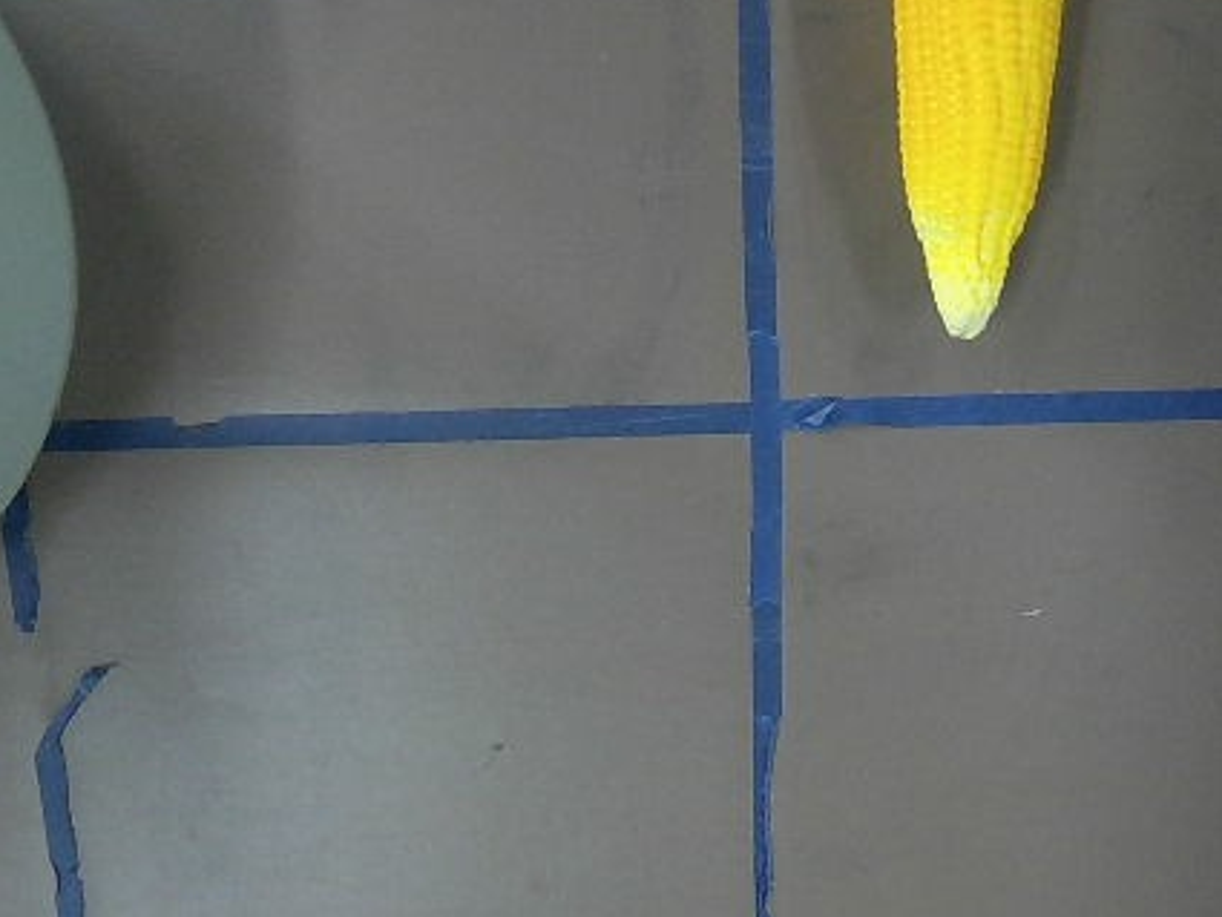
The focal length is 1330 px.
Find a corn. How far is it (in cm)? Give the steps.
Pixel: (976, 38)
Edges: (904, 159), (1042, 159)
Size in the image = 1042 - 904 = 138 px
True size ≈ 4.0 cm
Depth = focal length × true size / size in the image = 1330 × 4.0 / 138 = 38.6 cm
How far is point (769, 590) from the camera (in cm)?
44.7
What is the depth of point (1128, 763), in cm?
46.7
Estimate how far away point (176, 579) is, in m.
0.44
